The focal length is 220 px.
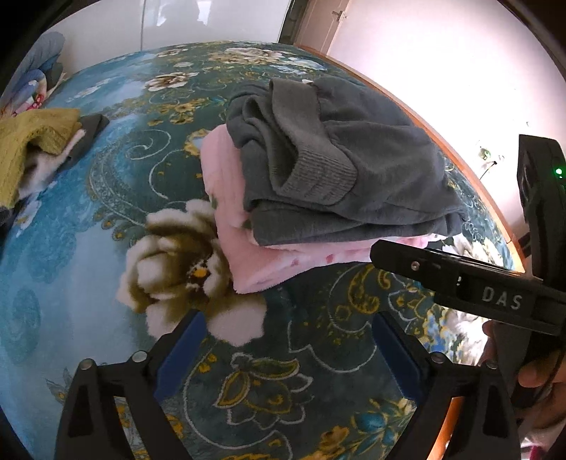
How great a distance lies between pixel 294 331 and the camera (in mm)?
179

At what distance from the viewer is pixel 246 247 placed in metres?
0.160

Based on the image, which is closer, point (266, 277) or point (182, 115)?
point (266, 277)

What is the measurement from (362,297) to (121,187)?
0.319m

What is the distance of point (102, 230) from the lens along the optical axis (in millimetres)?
181

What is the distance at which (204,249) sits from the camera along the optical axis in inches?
7.79

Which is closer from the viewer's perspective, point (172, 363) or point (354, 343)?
point (172, 363)

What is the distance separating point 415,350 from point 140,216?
263mm

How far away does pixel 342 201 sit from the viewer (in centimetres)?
13.0

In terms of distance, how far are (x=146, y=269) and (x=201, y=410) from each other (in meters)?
0.137

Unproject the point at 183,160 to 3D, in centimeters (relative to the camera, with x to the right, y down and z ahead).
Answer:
(-13.8, -11.9, 25.3)

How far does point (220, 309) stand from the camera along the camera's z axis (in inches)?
6.88

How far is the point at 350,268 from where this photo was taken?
8.76 inches

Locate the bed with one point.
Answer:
[88,226]

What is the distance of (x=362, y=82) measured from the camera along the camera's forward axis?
0.690 m

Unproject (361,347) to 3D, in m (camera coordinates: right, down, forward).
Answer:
(0.072, 0.095, 0.183)

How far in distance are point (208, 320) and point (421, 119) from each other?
37.11 inches
